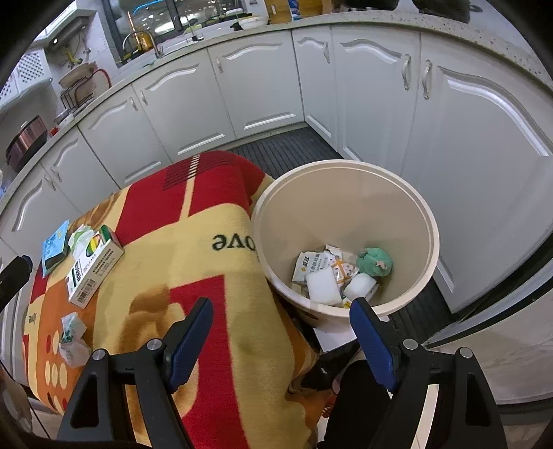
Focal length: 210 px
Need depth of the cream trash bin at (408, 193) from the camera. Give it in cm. 28 cm
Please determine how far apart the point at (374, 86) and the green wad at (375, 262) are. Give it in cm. 55 cm
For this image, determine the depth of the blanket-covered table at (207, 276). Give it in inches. 7 in
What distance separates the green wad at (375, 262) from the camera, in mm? 371 mm
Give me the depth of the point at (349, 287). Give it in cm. 39 cm
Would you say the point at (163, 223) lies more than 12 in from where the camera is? no
